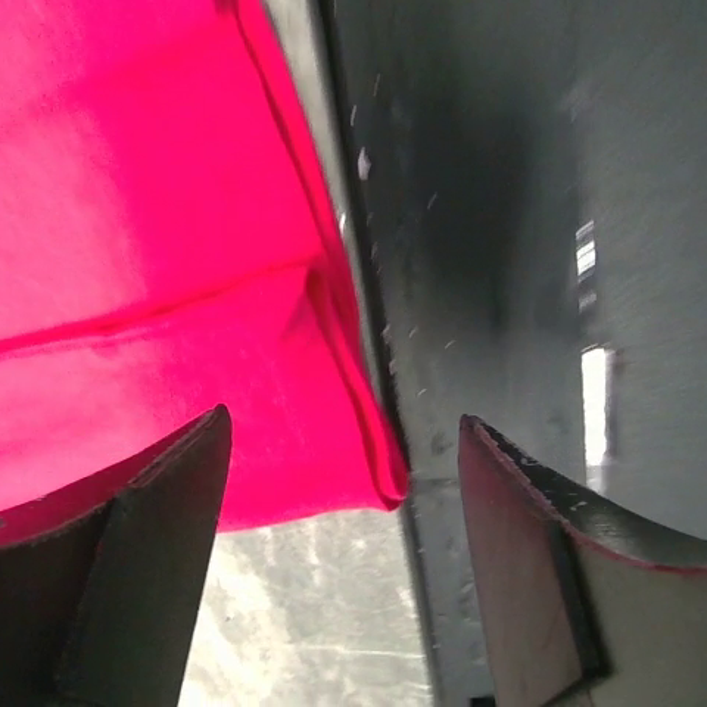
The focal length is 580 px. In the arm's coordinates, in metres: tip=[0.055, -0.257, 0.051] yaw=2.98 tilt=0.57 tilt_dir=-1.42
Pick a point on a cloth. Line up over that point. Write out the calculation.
Cloth: at (124, 264)
Going straight down, the gripper lands at: (373, 370)
Gap right in the image ≈ -0.084 m
Gap up in the image ≈ 0.031 m
Image right, in the arm's axes = (cos(yaw), sin(yaw)) = (cos(2.98), sin(2.98)) = (-0.987, 0.161)
Image up, in the arm's axes = (-sin(yaw), cos(yaw)) = (-0.161, -0.987)
Move = gap right · image right + gap up · image up = -0.084 · (-0.987, 0.161) + 0.031 · (-0.161, -0.987) = (0.078, -0.044) m
New position = tip + move = (0.055, -0.257) + (0.078, -0.044) = (0.133, -0.301) m
Length of the move = √(0.078² + (-0.044)²) = 0.090 m
Lined up already (within 0.02 m)? 0.090 ≥ 0.02, so no
